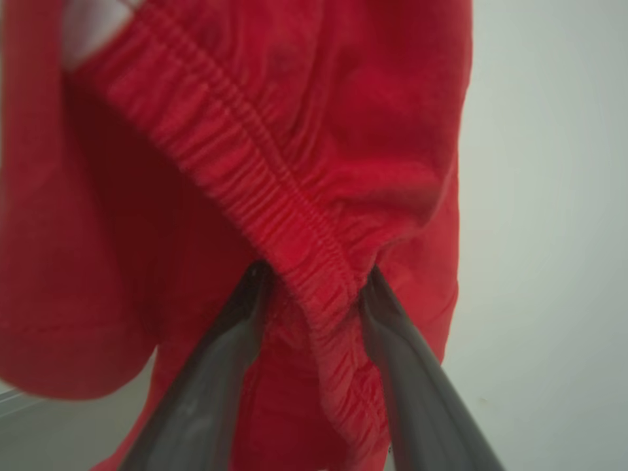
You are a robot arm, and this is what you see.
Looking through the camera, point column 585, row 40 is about 330 mm away.
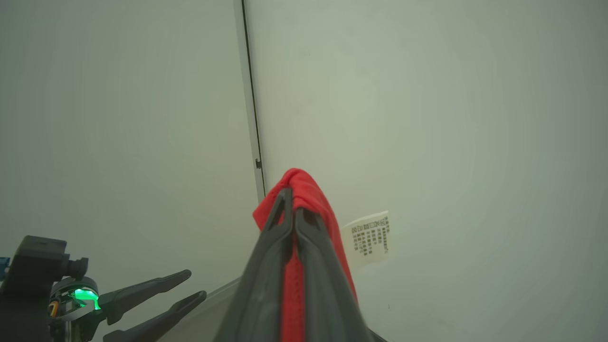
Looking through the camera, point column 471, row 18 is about 337 mm away.
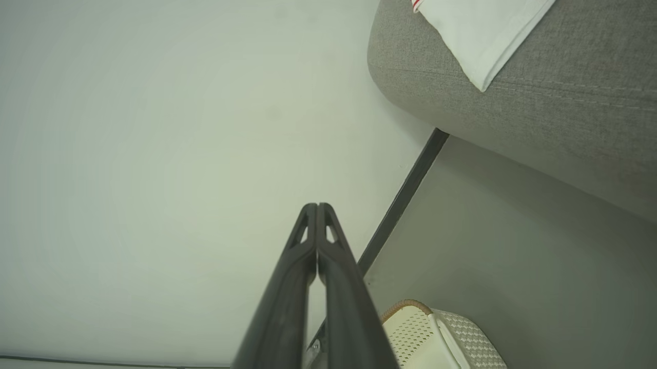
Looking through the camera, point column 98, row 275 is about 616 mm away.
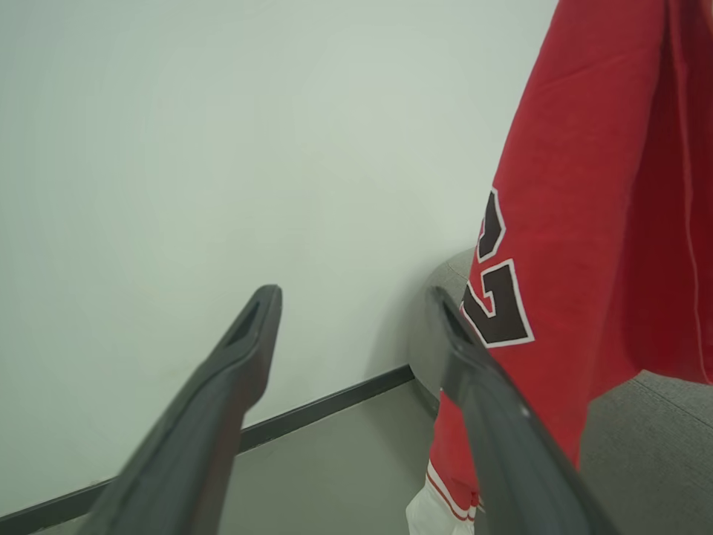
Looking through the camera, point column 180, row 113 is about 401 mm away.
